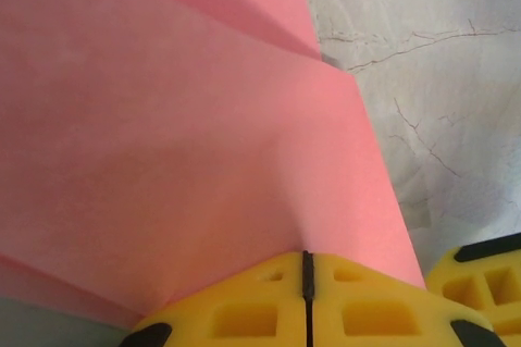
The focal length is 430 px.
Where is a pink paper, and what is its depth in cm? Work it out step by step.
Position in the image: (154, 151)
Endpoints: (96, 297), (223, 25)
Size in pixels = sqrt((223 - 96)^2 + (297 - 25)^2) = 300 px
Actual size: about 4.5 cm
Depth = focal length * actual size / size in pixels = 430 * 4.5 / 300 = 6.5 cm
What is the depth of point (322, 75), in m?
0.087
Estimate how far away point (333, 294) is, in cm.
7.1
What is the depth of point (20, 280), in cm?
5.4
